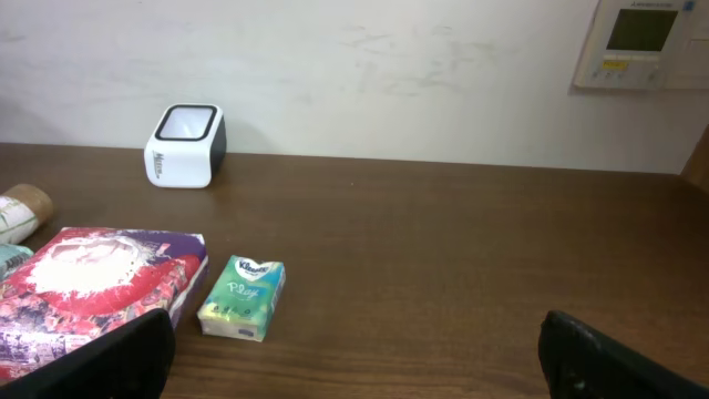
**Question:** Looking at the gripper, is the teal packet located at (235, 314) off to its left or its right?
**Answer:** left

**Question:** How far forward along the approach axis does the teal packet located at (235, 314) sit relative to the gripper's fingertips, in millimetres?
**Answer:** ~145 mm

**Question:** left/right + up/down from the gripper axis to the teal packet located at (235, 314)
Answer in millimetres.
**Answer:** left 92 mm, down 128 mm

